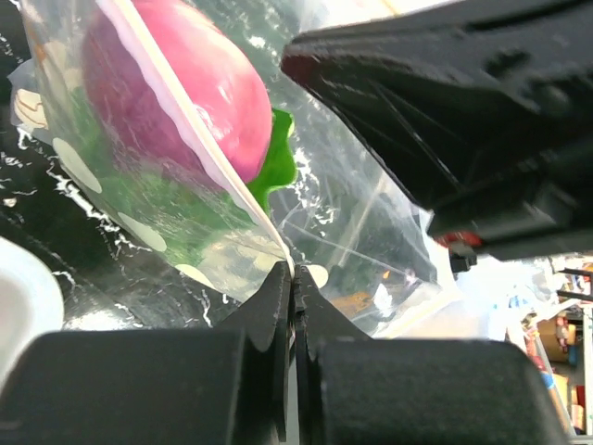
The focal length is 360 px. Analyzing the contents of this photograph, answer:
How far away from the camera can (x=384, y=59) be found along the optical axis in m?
0.107

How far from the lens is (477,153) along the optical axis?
11.6 cm

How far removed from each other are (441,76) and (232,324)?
0.083m

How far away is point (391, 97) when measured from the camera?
0.388 ft

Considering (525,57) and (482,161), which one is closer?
(525,57)

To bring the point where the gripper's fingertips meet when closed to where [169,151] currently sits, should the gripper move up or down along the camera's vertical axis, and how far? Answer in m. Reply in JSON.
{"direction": "up", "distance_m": 0.043}

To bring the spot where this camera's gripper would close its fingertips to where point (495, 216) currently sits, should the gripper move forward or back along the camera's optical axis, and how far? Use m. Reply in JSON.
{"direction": "back", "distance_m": 0.042}

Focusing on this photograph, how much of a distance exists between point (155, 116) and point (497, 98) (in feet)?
0.315

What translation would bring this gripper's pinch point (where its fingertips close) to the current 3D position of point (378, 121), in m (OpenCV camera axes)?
(0.032, -0.058, -0.016)

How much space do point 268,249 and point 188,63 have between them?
6.7cm

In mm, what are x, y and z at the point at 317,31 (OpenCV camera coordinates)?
(7, -70, 129)

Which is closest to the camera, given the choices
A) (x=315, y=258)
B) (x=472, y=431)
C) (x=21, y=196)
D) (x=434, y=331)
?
(x=472, y=431)

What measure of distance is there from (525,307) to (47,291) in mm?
1089

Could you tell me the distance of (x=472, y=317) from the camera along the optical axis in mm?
771

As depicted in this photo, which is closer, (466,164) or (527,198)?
(527,198)

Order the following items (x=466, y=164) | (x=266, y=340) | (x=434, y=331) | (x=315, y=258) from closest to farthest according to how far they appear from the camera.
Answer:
(x=266, y=340)
(x=466, y=164)
(x=315, y=258)
(x=434, y=331)

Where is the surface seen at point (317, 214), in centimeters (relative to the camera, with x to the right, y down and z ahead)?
(2.6, -1.5, 47.8)

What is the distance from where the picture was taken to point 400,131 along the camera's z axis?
0.130 meters

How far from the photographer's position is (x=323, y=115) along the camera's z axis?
1.693 feet

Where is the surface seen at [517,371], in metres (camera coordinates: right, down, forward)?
(0.019, 0.013, 0.031)

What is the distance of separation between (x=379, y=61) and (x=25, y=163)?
0.271m

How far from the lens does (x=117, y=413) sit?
29mm

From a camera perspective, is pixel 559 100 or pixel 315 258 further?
pixel 315 258

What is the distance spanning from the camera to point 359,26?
0.119 meters

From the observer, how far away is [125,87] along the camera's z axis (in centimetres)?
10.8

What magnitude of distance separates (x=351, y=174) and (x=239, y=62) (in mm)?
428

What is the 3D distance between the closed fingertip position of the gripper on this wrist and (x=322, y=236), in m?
0.331
